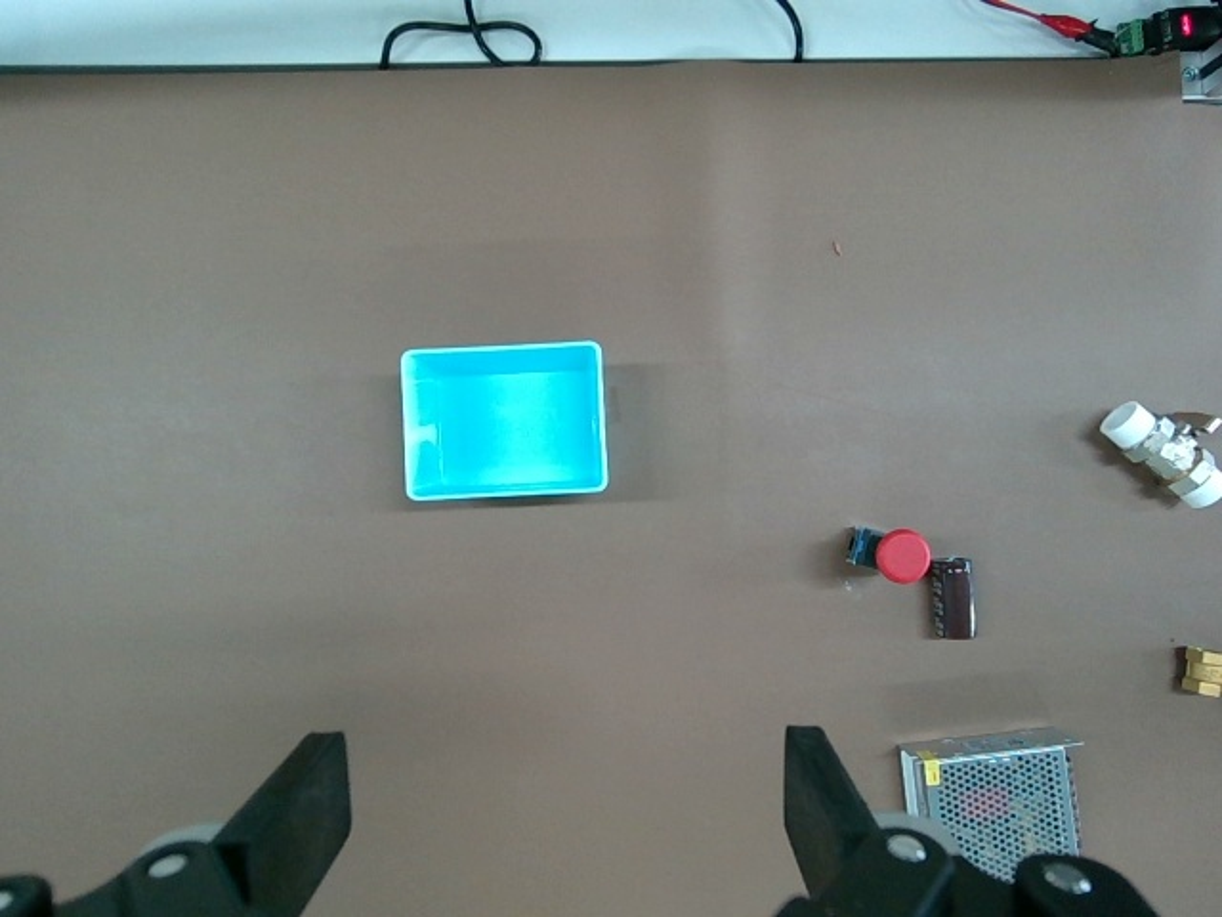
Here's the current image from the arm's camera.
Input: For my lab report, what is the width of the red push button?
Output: around 3.8 centimeters
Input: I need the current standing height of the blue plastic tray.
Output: around 5.4 centimeters
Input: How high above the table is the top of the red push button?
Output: around 7.7 centimeters
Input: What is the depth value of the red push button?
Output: around 51.7 centimeters
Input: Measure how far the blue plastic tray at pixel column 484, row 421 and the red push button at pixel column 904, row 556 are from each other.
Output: around 33.3 centimeters
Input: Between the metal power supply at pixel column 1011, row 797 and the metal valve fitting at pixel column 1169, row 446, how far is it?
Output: around 29.5 centimeters
